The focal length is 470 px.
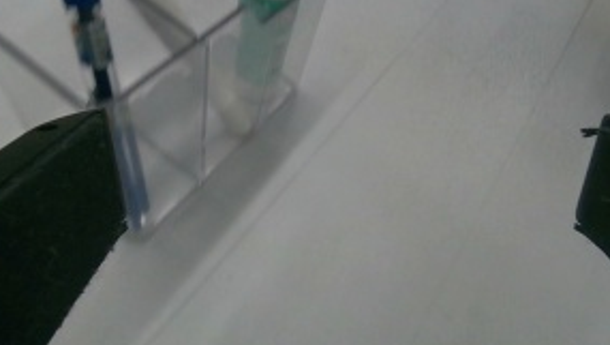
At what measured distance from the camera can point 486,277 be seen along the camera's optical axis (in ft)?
0.77

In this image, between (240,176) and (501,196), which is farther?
(501,196)

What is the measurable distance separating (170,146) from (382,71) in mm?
160

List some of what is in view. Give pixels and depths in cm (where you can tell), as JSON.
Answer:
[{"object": "green band", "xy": [268, 5]}, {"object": "blue pen", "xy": [86, 20], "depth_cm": 16.2}]

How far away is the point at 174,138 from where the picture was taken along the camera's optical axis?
17.6 centimetres

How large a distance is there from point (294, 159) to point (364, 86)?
2.80 inches

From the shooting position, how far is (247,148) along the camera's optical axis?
9.60 inches

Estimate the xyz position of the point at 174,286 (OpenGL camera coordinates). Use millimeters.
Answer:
(-56, -49, -203)

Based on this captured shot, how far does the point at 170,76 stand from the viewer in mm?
143

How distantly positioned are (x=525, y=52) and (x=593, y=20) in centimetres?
9.2

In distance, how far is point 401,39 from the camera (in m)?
0.31

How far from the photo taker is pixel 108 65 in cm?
17.4

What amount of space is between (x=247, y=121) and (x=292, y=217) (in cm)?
5.2

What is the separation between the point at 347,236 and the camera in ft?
0.76

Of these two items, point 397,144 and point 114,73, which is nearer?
point 114,73

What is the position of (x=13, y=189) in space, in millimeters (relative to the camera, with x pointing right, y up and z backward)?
(-39, -2, -63)

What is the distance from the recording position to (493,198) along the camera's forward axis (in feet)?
0.85

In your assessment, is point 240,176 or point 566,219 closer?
point 240,176
